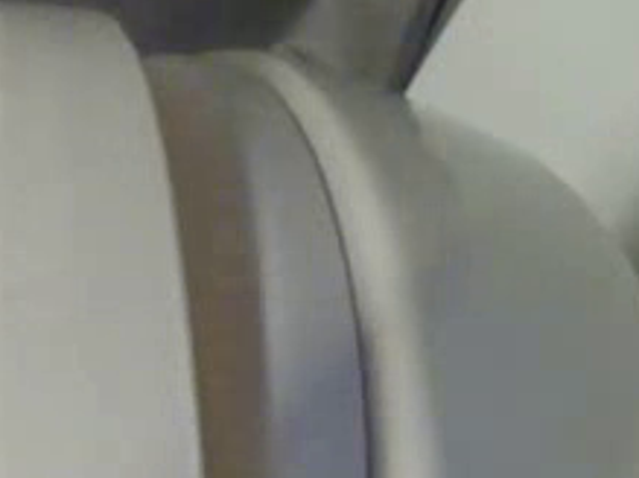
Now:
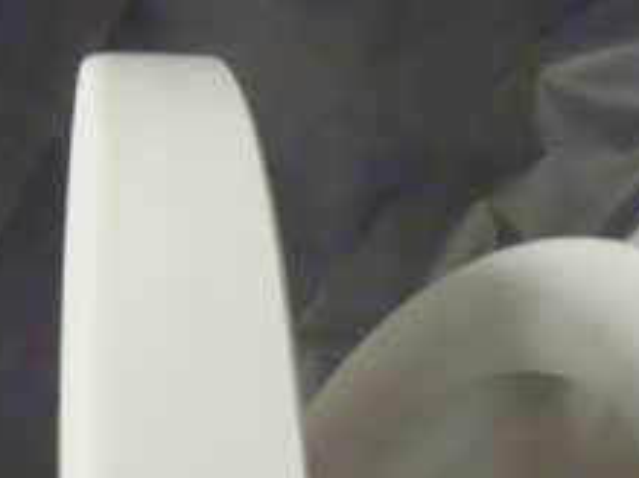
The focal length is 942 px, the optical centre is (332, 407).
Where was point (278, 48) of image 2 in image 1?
out of view
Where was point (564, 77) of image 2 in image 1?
out of view
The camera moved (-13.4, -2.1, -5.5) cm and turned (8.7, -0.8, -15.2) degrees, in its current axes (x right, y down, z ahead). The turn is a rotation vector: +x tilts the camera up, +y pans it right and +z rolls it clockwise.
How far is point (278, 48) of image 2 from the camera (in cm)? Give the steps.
In image 1: out of view, so can't triangulate
Estimated depth: about 94.4 cm
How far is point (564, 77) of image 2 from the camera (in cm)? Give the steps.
In image 1: out of view, so can't triangulate
Estimated depth: about 100.8 cm
